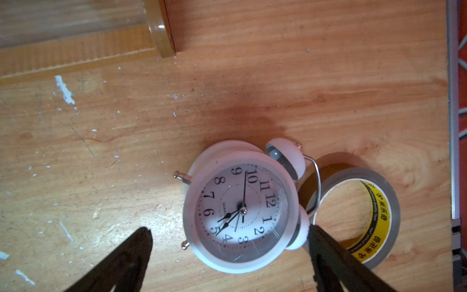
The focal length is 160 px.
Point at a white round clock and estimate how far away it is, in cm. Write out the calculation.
Location: (245, 217)
Edges: (183, 212), (298, 199)
Size in pixels = √((298 - 183)² + (212 - 199)²) = 116 px
Actual size ≈ 7.8 cm
Depth = focal length × actual size / size in pixels = 160 × 7.8 / 116 = 10.8 cm
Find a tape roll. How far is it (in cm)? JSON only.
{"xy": [370, 248], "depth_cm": 16.8}
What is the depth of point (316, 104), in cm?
16.6
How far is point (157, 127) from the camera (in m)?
0.150
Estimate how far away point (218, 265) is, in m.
0.106
